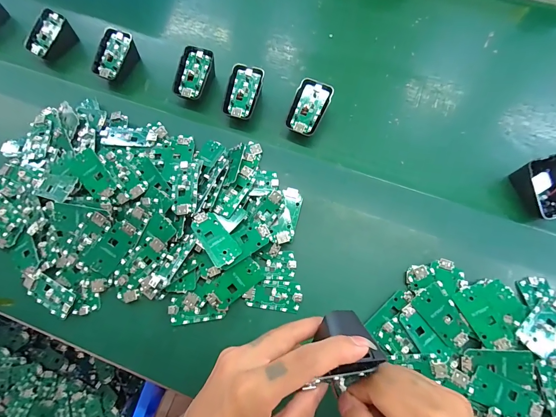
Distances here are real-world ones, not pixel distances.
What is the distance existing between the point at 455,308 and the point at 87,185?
424 millimetres

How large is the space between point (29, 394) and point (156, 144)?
0.601 metres

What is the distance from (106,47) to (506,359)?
61.2cm

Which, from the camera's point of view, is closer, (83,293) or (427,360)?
(427,360)

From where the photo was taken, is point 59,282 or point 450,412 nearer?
point 450,412

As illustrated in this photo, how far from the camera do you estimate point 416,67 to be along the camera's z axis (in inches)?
17.51

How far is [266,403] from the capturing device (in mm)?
176

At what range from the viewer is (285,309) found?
1.070ft

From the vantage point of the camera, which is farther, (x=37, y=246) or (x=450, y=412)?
(x=37, y=246)

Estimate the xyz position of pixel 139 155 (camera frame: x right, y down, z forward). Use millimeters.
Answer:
(-169, -65, 365)

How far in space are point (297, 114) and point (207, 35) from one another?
0.720 feet

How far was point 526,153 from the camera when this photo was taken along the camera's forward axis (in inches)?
15.70

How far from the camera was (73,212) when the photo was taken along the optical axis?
328 millimetres

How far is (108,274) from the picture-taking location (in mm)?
332

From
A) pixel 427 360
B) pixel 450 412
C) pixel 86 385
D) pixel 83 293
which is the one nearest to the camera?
pixel 450 412

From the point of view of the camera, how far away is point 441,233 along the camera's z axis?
1.264 ft

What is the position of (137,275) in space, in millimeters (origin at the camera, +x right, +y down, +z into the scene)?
(-155, 74, 332)

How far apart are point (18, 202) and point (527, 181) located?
0.592 metres

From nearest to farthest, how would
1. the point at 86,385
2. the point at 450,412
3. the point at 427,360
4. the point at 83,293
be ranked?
1. the point at 450,412
2. the point at 427,360
3. the point at 83,293
4. the point at 86,385

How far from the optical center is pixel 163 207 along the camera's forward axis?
0.344 metres

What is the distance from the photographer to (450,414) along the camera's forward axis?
0.182m

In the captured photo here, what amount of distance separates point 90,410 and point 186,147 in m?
0.581

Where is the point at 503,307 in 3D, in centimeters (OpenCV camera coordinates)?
(23.1, 10.2, 30.9)
